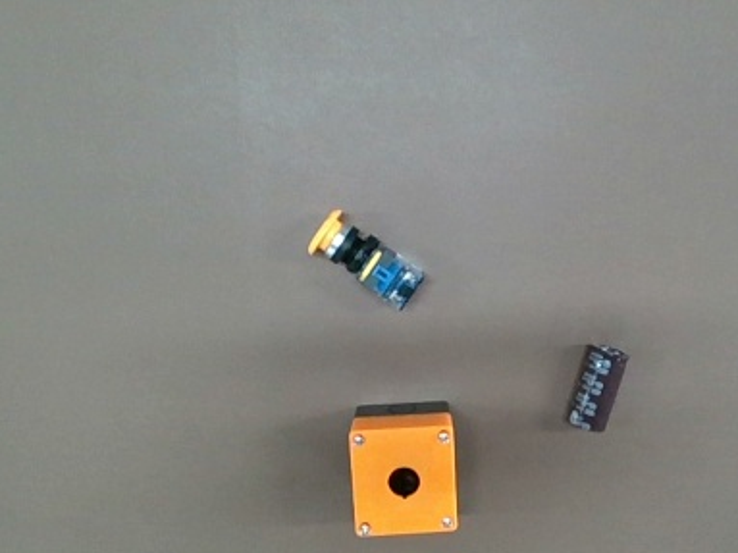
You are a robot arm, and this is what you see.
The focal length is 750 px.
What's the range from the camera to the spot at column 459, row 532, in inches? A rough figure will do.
It's roughly 23 inches from the lens.

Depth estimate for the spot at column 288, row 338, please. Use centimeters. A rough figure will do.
Its depth is about 57 centimeters.

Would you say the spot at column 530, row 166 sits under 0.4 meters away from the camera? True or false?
False.

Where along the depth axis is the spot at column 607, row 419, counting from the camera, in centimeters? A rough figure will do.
Its depth is about 54 centimeters.

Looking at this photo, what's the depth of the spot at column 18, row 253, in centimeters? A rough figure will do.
Around 57 centimeters.

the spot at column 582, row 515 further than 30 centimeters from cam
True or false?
True.

